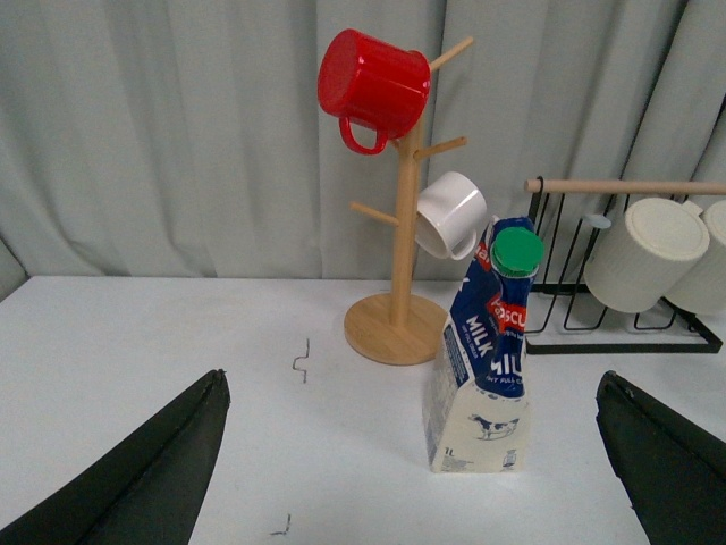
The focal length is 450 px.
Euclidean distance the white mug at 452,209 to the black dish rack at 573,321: 22 cm
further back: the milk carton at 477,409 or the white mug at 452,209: the white mug
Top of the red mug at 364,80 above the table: 31 cm
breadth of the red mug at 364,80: 9 cm
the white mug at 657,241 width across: 8 cm
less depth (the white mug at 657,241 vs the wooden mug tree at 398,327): the white mug
